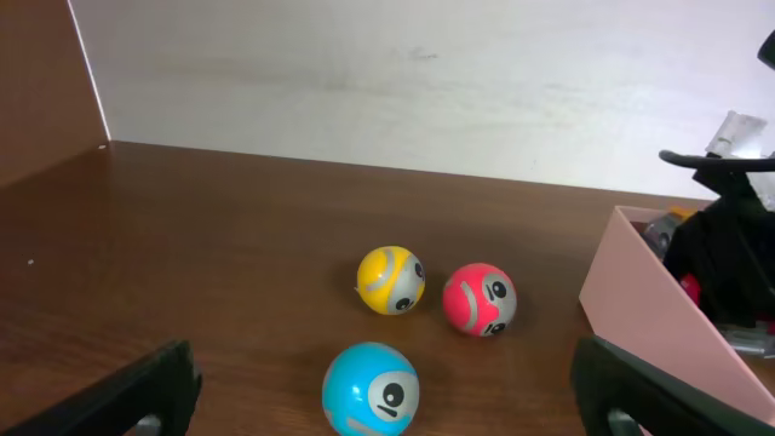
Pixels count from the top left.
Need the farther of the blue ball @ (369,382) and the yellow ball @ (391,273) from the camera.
the yellow ball
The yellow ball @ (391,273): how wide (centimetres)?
6cm
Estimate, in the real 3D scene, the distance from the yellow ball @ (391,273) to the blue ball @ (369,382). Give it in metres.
0.11m
